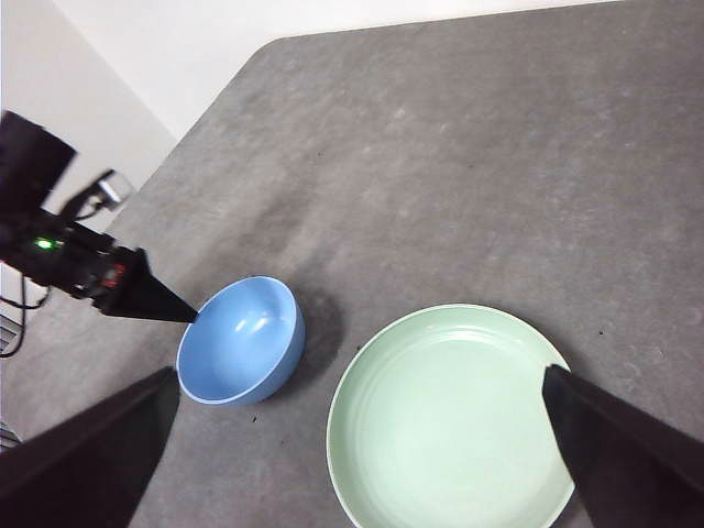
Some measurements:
### Need depth of the plate near x=446, y=418 from the camera.
1: 40.0 cm
2: 86.1 cm
3: 18.6 cm
4: 8.6 cm
1

### Need depth of point x=453, y=222 from the camera.
1: 73.2 cm
2: 26.1 cm
3: 51.9 cm
4: 36.8 cm
3

### Need depth of point x=573, y=318 from the camera.
1: 40.9 cm
2: 144.1 cm
3: 76.7 cm
4: 270.5 cm
1

### Need depth of point x=228, y=36 from the camera.
1: 176.5 cm
2: 103.4 cm
3: 60.6 cm
4: 35.5 cm
2

### Need depth of point x=321, y=21 from the camera.
1: 22.4 cm
2: 88.2 cm
3: 44.5 cm
2

### Need depth of point x=542, y=299 from the camera.
1: 10.7 cm
2: 27.0 cm
3: 42.9 cm
4: 17.0 cm
3

